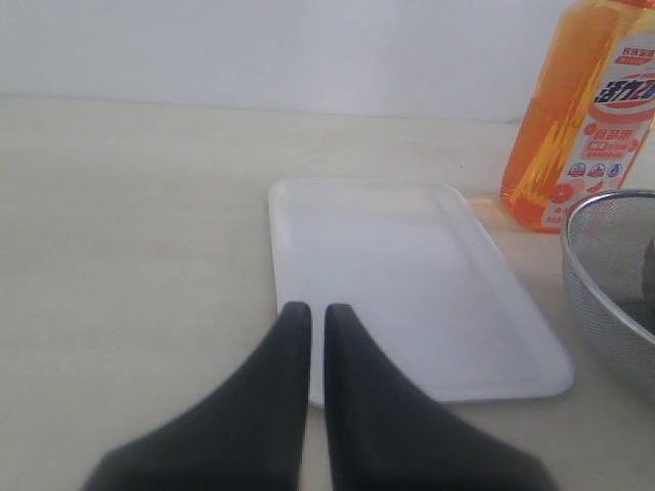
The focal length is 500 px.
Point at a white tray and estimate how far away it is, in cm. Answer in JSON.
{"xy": [403, 253], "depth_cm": 43.6}
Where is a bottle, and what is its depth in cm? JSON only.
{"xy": [587, 122], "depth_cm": 41.0}
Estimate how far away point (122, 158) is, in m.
0.53
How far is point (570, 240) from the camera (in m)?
0.35
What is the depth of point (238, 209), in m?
0.47
